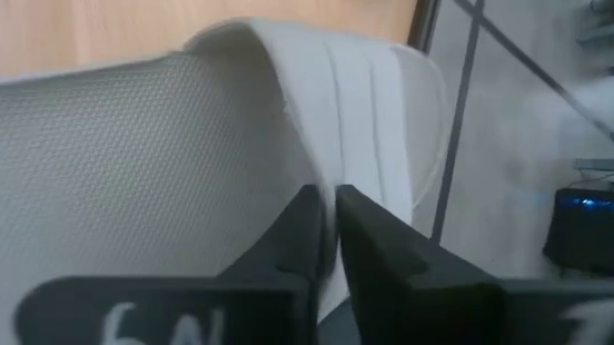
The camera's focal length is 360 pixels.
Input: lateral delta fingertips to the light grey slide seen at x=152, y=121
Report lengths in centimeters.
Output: left by 6 cm
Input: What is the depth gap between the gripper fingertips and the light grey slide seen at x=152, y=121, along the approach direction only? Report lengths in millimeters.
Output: 21 mm
